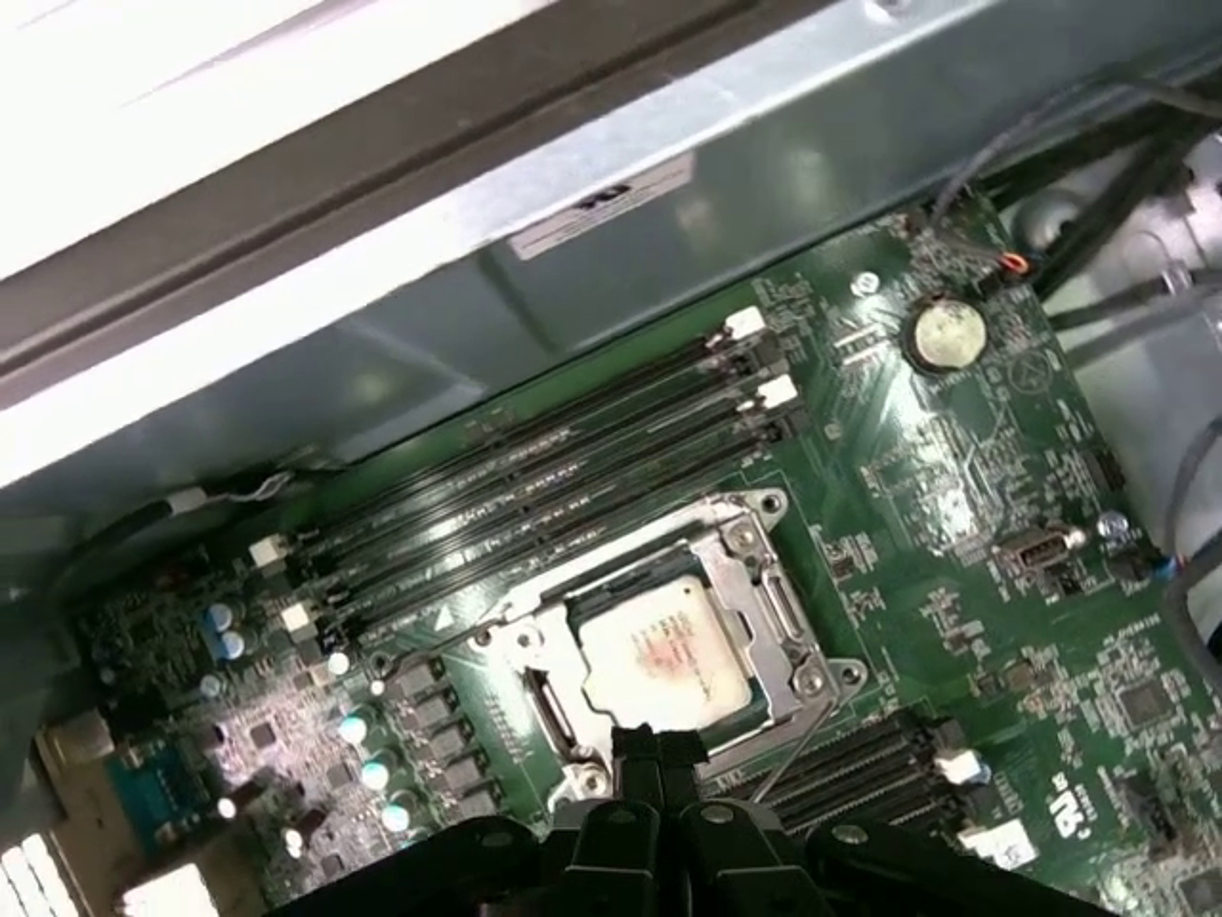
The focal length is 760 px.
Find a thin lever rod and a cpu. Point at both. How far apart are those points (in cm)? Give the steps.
Thin lever rod: at (800, 742), depth ≈ 22.1 cm
Cpu: at (659, 656), depth ≈ 21.5 cm
Offset in the image plane ≈ 5.0 cm
Depth offset = 22.1 − 21.5 = 0.6 cm
Total distance = √(offset in the image plane² + depth offset²) = √(5.0² + 0.6²) = 5.0 cm
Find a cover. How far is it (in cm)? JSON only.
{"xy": [774, 616], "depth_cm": 21.6}
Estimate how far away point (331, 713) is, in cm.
22.7
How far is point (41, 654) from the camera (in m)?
0.182
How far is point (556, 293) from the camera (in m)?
0.151
